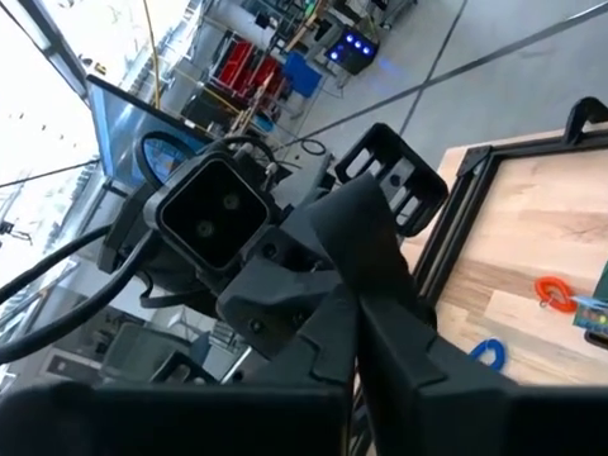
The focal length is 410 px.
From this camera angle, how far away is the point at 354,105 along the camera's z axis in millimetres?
4623

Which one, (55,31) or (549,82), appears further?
(55,31)

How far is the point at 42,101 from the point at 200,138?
3425 millimetres

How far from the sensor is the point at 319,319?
0.265 ft

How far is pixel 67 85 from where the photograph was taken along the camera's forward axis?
3.393m

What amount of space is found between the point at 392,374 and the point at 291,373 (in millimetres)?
19

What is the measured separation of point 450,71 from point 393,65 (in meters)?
1.260

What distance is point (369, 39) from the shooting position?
15.634 ft

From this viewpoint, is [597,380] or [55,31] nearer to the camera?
[597,380]

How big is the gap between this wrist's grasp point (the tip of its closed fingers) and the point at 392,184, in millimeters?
128

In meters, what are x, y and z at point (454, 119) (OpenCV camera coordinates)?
(0.968, -0.697, 2.617)

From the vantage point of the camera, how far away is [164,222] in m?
0.198

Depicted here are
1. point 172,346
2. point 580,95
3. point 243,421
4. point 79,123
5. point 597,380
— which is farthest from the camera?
point 79,123

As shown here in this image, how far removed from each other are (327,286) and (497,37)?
3054mm

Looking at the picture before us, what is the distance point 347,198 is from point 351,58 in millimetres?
5177

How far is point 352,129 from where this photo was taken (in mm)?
4233

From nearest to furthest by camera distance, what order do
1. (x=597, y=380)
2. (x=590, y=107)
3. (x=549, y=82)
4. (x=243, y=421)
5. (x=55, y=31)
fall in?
(x=243, y=421)
(x=597, y=380)
(x=590, y=107)
(x=549, y=82)
(x=55, y=31)

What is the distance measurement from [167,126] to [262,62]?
4.621 m

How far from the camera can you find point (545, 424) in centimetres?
3.4

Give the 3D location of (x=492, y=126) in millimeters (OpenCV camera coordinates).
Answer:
(1034, -560, 2223)

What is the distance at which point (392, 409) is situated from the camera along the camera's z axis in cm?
7.0

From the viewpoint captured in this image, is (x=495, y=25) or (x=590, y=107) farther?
(x=495, y=25)

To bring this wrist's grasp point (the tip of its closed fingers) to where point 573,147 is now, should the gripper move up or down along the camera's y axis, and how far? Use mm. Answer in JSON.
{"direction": "up", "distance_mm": 134}

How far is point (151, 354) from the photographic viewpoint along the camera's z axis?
3.253 metres

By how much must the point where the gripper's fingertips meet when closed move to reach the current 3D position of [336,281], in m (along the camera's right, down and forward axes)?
(-0.003, -0.001, 0.025)

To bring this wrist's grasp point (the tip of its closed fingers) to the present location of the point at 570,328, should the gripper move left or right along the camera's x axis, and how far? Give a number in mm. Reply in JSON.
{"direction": "right", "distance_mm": 298}

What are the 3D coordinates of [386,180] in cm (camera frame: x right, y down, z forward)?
(4.5, -2.6, 22.1)
